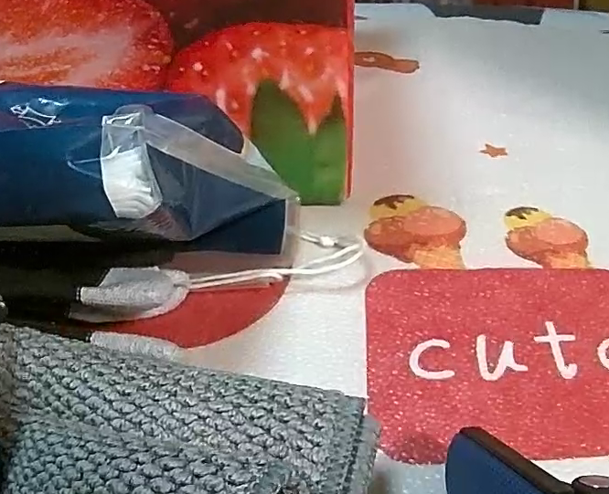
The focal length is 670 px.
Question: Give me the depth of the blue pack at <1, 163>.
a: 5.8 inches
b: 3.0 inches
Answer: a

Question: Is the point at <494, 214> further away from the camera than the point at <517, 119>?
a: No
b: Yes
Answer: a

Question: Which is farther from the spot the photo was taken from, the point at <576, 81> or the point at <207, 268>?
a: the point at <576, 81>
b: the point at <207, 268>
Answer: a

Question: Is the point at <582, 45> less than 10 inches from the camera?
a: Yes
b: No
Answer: b

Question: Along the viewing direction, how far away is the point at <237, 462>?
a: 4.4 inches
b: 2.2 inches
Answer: a

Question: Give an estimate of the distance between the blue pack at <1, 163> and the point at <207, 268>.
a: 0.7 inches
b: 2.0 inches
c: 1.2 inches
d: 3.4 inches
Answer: d

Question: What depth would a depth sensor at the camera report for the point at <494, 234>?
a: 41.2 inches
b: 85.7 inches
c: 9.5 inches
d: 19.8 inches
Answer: c

